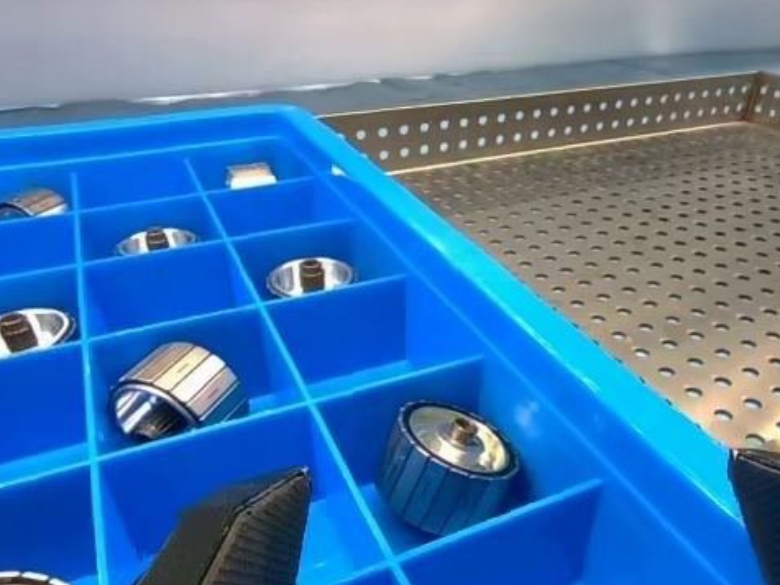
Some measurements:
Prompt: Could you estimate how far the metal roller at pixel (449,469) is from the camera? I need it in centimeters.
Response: Approximately 18 centimeters

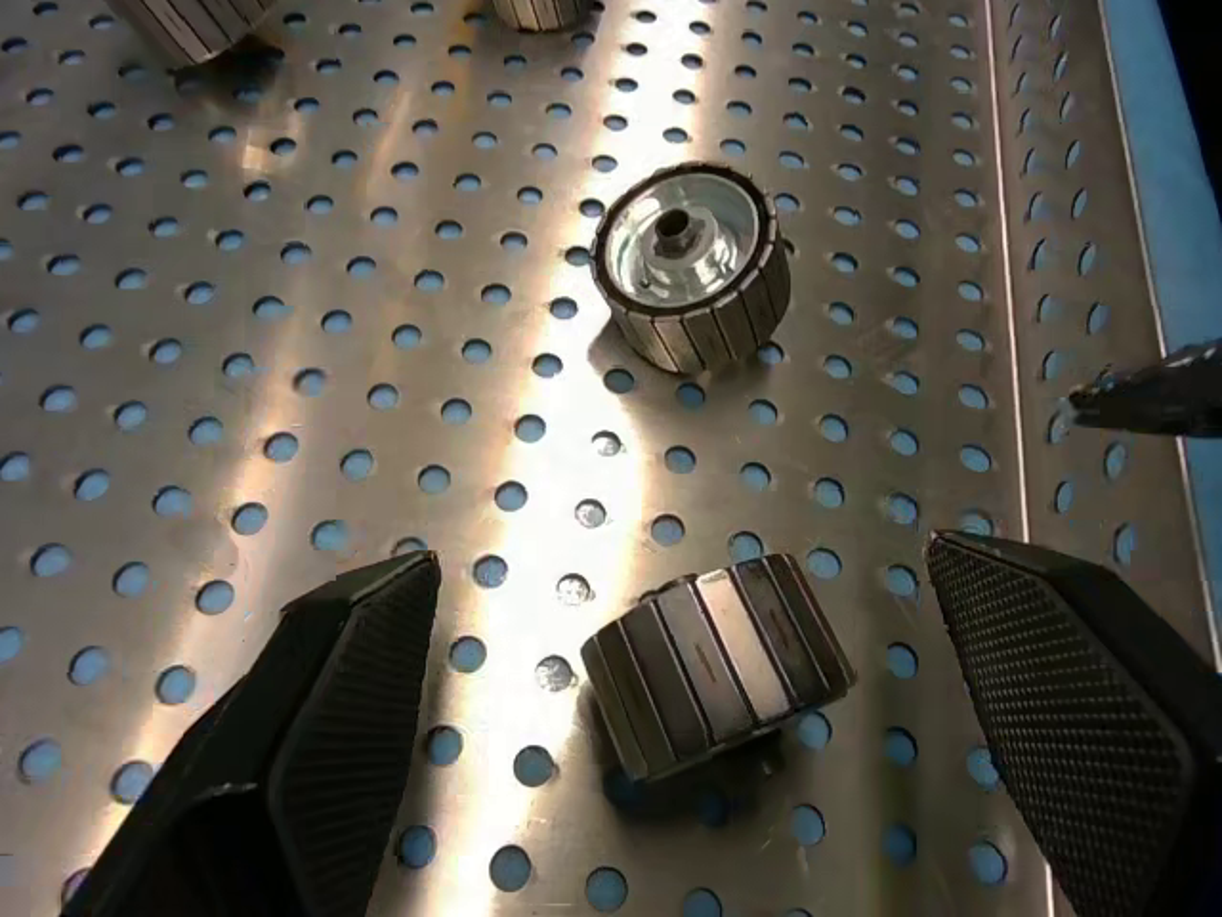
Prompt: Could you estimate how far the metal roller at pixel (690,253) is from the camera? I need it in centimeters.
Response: Approximately 15 centimeters

